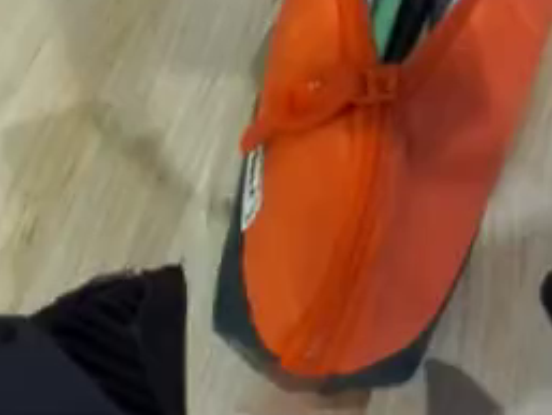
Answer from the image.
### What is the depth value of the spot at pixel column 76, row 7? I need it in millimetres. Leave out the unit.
364

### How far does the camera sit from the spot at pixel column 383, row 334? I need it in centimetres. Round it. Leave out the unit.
26

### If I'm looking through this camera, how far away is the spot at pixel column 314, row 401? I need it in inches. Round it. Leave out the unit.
11

